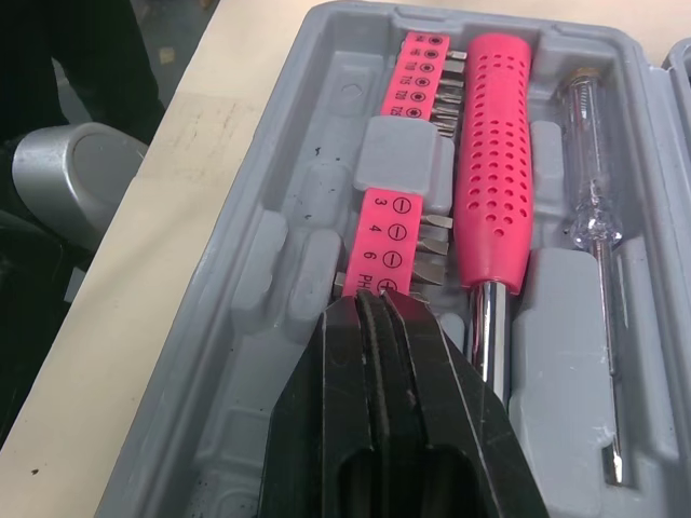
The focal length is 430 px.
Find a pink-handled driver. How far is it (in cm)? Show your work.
Position in the image: (488, 152)
Edge pixels: (454, 219), (531, 219)
Size in pixels = 531 - 454 = 77 px
Real size ~ 1.9 cm
Depth = focal length * real size / size in pixels = 430 * 1.9 / 77 = 10.6 cm
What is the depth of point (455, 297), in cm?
10.7
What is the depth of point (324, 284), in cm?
10.5
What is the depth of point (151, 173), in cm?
13.7
